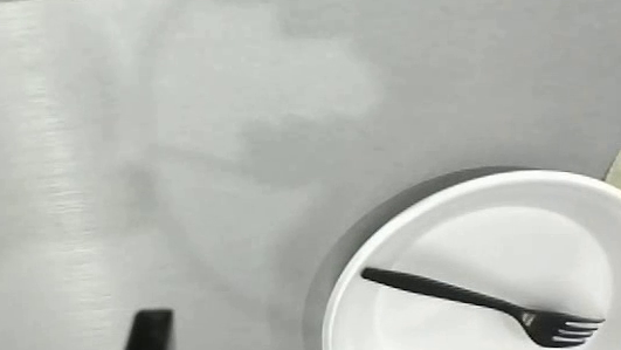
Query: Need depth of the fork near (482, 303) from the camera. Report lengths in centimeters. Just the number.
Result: 54.6
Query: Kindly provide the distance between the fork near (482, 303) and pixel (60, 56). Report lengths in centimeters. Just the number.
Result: 29.6
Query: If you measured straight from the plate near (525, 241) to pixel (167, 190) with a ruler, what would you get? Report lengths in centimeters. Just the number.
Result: 22.3
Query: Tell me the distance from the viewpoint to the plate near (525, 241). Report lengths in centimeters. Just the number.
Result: 54.2
